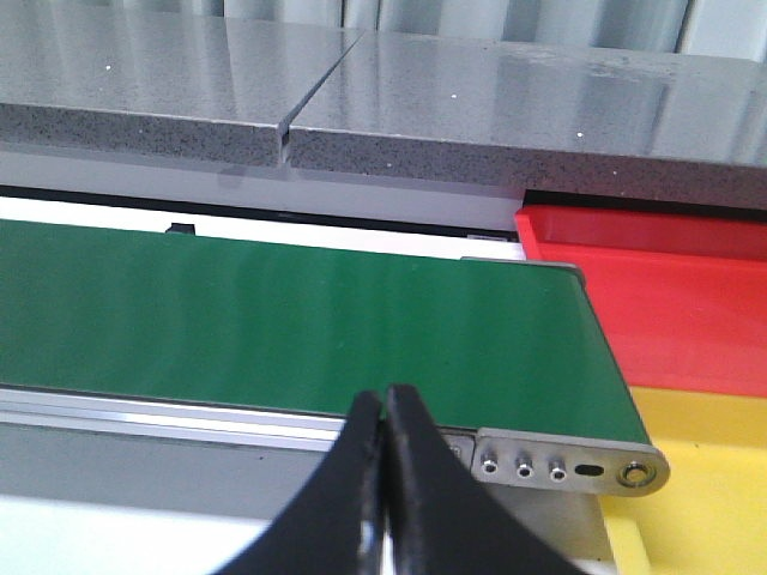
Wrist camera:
Horizontally, the yellow tray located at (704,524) is offset from the gripper to the right.
Going by the hand-eye camera, the hand must shift toward the yellow tray down.
The forward offset of the yellow tray from the gripper's fingertips along the approach axis is 5.4 in.
